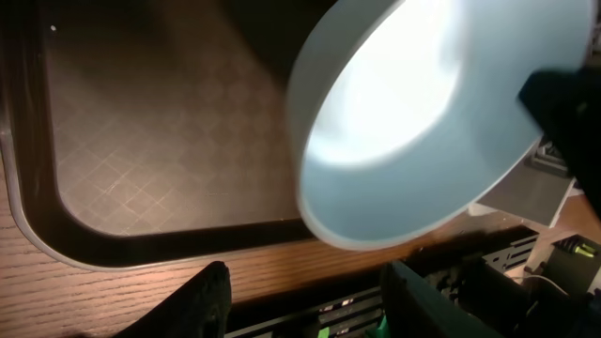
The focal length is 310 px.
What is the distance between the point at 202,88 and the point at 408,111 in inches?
4.52

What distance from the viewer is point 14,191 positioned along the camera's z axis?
13.5cm

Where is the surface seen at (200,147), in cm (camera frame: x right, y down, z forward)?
(-6.1, -1.3, 18.3)

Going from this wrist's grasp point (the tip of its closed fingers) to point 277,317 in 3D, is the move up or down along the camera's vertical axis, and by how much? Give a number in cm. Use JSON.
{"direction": "down", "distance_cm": 8.9}

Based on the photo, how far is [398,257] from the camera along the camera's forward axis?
342mm

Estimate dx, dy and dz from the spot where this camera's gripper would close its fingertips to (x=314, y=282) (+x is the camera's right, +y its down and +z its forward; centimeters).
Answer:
(1.2, 7.2, 19.0)

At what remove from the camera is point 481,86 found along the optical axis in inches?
6.01

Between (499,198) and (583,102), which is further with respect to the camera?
(499,198)

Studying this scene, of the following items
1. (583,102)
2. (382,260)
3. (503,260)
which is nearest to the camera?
(583,102)

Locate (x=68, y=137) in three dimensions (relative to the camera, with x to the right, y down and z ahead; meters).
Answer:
(-0.116, -0.016, 0.149)

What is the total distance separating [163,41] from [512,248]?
0.509m

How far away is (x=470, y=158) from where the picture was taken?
6.38 inches

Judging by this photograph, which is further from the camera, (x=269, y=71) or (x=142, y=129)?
(x=269, y=71)

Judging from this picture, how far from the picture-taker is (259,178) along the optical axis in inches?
8.33

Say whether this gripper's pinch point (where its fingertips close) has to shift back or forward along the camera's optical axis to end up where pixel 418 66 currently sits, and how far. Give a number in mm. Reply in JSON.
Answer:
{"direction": "forward", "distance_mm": 55}

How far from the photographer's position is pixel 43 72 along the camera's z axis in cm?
13.5

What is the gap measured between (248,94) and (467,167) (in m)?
0.131

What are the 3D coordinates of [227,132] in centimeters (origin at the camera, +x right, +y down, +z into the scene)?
(-4.6, -2.3, 18.8)

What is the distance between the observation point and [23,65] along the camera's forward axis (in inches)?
5.11

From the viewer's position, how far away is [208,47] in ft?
0.543

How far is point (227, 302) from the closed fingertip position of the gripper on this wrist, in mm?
24

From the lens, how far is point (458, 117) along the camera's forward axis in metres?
0.165

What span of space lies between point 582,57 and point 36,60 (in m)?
0.227

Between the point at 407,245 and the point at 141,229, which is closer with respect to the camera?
the point at 141,229

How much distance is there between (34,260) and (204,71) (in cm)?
13.8

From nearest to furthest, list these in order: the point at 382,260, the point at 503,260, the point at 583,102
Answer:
the point at 583,102 → the point at 382,260 → the point at 503,260

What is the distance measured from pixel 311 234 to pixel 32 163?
17.7 centimetres
